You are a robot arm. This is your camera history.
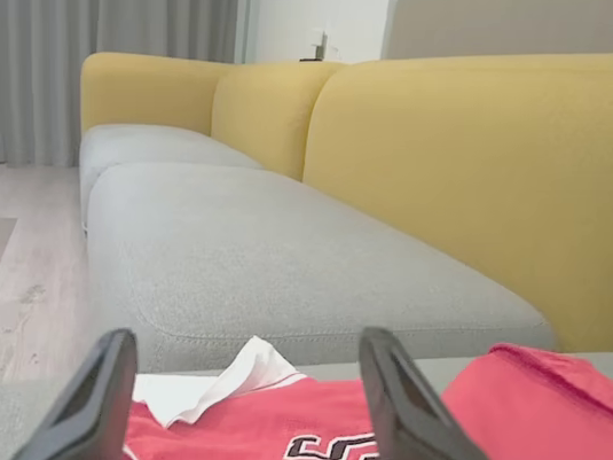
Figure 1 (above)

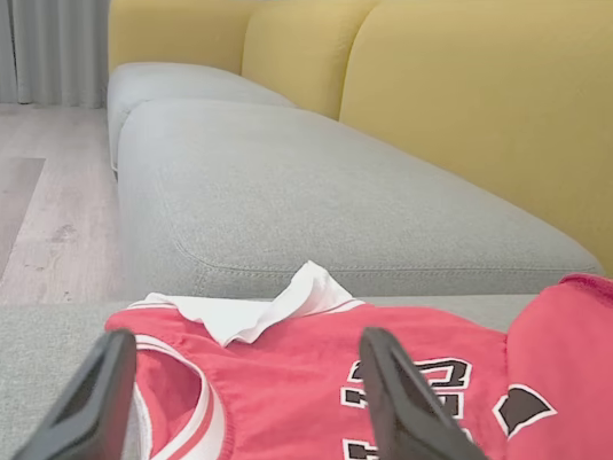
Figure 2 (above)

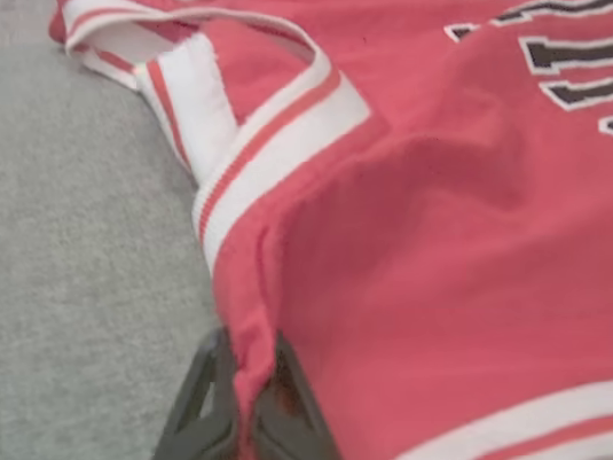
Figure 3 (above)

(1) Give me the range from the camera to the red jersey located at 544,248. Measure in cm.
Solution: 12.7 centimeters
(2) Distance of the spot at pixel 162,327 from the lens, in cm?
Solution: 10.9 centimeters
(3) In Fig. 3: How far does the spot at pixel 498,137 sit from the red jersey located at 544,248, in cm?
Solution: 3.3 centimeters
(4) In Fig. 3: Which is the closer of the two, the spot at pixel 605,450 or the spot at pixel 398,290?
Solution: the spot at pixel 605,450
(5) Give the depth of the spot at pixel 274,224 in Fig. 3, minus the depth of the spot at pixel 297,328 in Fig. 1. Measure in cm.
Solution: -48.9 centimeters
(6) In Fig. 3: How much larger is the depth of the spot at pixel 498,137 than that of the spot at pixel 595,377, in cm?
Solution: 4.0 centimeters
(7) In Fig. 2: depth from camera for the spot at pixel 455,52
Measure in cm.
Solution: 116.0 centimeters
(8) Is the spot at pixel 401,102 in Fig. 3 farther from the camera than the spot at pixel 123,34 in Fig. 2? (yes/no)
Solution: no
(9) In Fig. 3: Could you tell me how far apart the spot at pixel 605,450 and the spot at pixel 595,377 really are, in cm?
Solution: 1.8 centimeters
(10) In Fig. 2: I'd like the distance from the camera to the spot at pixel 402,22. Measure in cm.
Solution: 138.7 centimeters
